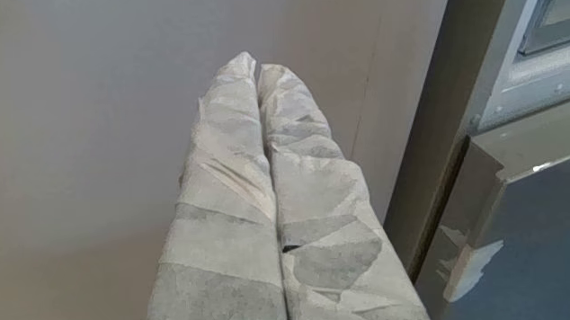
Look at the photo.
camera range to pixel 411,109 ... 57 cm
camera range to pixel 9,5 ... 30 cm
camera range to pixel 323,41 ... 45 cm
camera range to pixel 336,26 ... 44 cm
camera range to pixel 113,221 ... 46 cm
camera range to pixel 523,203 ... 60 cm
